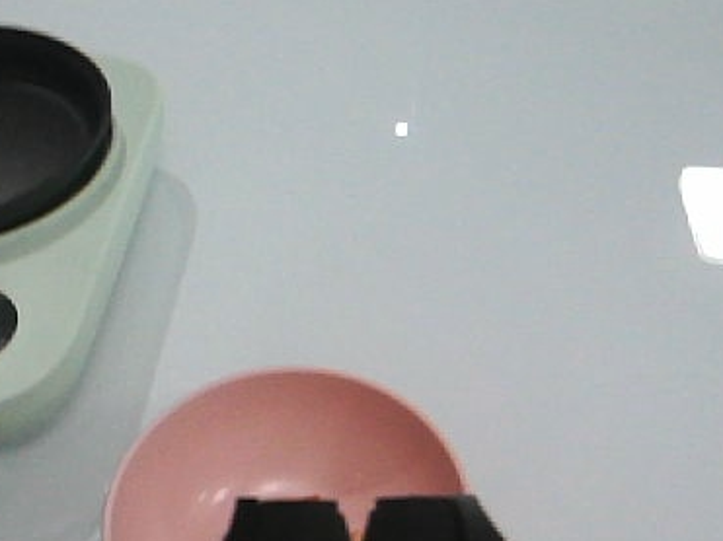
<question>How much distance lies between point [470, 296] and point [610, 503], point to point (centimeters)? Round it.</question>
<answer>That's roughly 13 cm.</answer>
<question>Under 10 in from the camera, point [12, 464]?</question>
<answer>No</answer>
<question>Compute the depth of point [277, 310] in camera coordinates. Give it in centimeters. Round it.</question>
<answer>Looks like 50 cm.</answer>
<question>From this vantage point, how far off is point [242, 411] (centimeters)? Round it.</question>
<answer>About 40 cm from the camera.</answer>
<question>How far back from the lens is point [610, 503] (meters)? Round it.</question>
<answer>Maybe 0.43 m.</answer>
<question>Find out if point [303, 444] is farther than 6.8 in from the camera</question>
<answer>Yes</answer>
